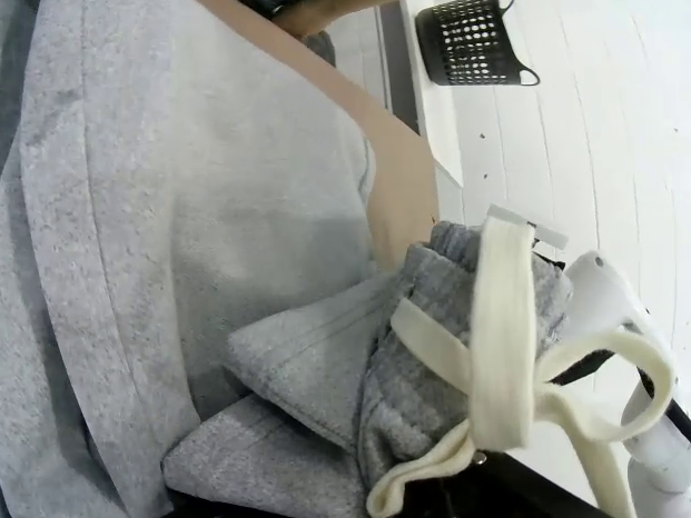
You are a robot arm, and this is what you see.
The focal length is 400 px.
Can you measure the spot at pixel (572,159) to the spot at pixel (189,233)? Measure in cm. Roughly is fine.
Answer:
~168 cm
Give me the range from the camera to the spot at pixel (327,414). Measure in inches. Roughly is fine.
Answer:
~4 in
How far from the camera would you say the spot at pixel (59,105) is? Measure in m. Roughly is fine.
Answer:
~0.10 m
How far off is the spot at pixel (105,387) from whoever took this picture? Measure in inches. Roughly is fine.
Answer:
~4 in
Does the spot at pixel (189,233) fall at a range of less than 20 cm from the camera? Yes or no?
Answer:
yes
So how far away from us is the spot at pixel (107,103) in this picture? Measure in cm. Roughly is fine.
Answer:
~12 cm
